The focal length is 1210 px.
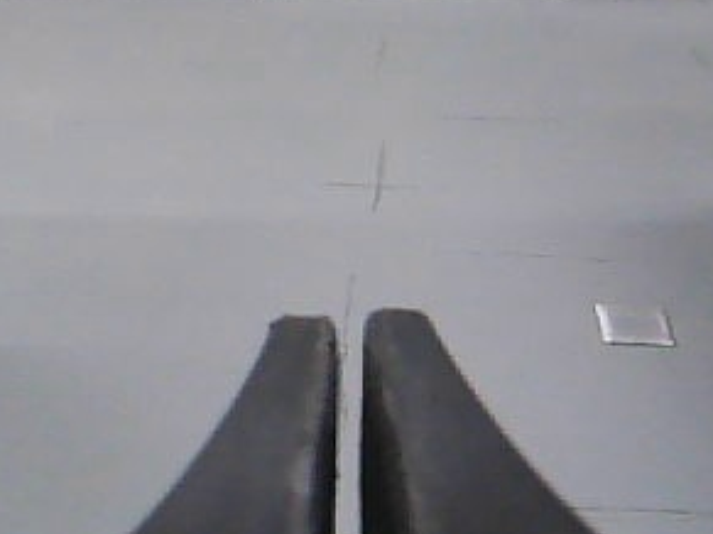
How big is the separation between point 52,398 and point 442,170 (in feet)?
3.421

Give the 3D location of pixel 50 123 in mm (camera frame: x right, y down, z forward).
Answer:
(-713, -331, 2788)

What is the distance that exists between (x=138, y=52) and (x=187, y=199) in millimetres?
984

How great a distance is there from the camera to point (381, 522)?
0.100m

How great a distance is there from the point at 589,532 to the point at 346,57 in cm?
319.1

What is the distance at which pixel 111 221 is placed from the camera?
7.665ft

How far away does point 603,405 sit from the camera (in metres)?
1.810

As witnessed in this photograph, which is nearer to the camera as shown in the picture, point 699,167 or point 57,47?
point 699,167

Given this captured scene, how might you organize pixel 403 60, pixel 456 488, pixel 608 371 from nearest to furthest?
pixel 456 488 → pixel 608 371 → pixel 403 60

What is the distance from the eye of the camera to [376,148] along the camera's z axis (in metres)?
2.658

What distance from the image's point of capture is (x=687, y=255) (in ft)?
7.255

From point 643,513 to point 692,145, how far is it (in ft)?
4.167

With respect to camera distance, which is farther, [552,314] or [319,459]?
[552,314]

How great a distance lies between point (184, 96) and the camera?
295.3 centimetres

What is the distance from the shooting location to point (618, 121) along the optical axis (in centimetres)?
280.5

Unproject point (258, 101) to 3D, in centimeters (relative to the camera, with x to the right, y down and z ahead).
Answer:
(-24.1, -40.0, 291.9)

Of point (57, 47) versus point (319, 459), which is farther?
point (57, 47)

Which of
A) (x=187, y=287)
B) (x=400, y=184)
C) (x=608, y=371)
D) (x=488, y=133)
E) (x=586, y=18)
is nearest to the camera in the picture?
(x=608, y=371)

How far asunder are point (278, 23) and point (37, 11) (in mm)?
758

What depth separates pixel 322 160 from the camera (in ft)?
8.539

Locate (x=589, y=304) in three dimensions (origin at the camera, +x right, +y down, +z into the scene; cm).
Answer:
(38.7, 6.2, 206.3)

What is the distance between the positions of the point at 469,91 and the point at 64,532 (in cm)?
173.9

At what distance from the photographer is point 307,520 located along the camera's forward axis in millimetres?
83
